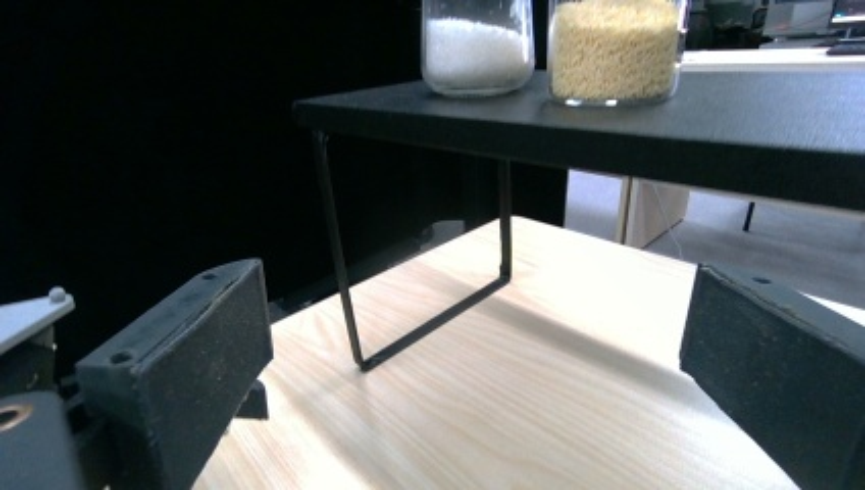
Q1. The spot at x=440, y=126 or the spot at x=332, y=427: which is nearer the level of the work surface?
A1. The spot at x=332, y=427.

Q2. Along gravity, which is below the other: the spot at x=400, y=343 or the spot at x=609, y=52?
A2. The spot at x=400, y=343.

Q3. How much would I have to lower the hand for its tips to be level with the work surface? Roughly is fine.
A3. 8 in.

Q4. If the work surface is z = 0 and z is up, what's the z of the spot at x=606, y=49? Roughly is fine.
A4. 10 in.

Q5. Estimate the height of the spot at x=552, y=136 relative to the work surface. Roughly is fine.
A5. 8 in.

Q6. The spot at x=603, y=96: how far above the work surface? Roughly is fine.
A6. 9 in.

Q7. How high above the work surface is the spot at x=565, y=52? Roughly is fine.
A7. 10 in.

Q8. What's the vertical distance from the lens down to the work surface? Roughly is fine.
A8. 10 in.

